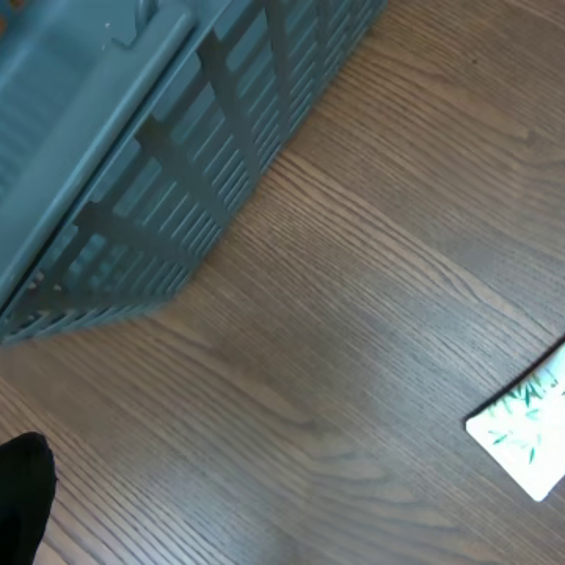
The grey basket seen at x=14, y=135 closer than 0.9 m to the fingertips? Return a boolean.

True

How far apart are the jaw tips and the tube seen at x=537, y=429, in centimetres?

Straight-line range from the fingertips to the tube seen at x=537, y=429: 32 cm.

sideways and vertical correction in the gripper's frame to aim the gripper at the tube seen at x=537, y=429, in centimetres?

Aligning the claw with the tube seen at x=537, y=429 in the gripper's frame takes 16 cm right and 18 cm down.

